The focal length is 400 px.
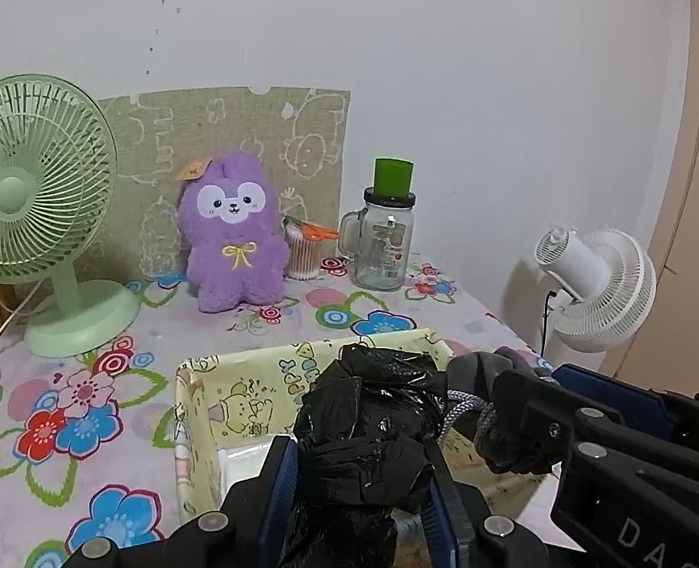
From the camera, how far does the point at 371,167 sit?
2.133 ft

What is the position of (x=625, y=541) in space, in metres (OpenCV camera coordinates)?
(0.050, 0.043, 0.046)

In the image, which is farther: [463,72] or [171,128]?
[463,72]

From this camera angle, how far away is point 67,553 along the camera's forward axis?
18.1 centimetres

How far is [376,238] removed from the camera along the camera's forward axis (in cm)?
55.5

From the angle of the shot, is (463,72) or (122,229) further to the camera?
(463,72)

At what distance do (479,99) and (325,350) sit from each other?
60.8 centimetres

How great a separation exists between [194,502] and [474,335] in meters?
0.414

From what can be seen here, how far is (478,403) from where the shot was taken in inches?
6.24

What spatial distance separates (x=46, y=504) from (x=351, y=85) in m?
0.652

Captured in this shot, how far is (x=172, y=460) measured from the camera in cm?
28.1

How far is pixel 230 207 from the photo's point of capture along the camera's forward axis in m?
0.493

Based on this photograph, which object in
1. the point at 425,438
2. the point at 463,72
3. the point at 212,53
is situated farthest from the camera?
the point at 463,72

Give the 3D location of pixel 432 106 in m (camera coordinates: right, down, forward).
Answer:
(0.141, -0.316, 0.636)

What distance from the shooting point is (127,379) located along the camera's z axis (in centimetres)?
36.3

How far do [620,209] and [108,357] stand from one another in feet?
4.109

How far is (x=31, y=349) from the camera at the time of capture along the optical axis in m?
0.380
